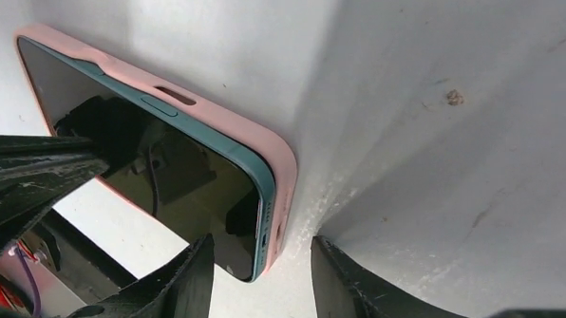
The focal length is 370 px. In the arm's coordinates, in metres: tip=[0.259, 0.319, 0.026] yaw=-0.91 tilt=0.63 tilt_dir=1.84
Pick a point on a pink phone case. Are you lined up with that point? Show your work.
Pink phone case: at (246, 131)
Spot straight below the gripper: (263, 241)
Error right in the picture ≈ -0.010 m
Error up in the picture ≈ 0.044 m
Picture right, in the arm's axes = (cos(yaw), sin(yaw)) = (cos(-0.91), sin(-0.91)) = (0.614, -0.790)
Picture up, in the arm's axes = (-sin(yaw), cos(yaw)) = (0.790, 0.614)
Move = error right × picture right + error up × picture up = -0.010 × (0.614, -0.790) + 0.044 × (0.790, 0.614) = (0.029, 0.035) m
New position = tip + move = (0.259, 0.319) + (0.029, 0.035) = (0.288, 0.354) m
Distance to move = √(0.029² + 0.035²) = 0.045 m
Lined up (within 0.02 m)? 0.045 ≥ 0.02, so no
